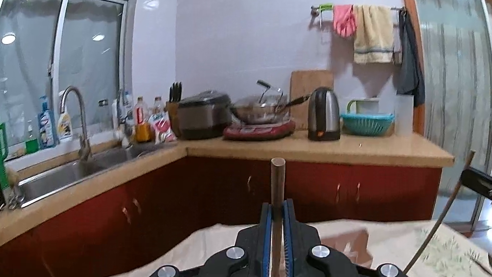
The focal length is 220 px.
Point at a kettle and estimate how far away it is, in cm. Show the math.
Location: (324, 108)
Edges: (308, 113), (339, 113)
Span in pixels = 339 - 308 = 31 px
Actual span ≈ 13.6 cm
Distance from the camera = focal length * actual span / span in pixels = 220 * 13.6 / 31 = 96.5 cm
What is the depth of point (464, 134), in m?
1.255
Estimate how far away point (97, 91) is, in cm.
106.0
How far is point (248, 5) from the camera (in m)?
1.279
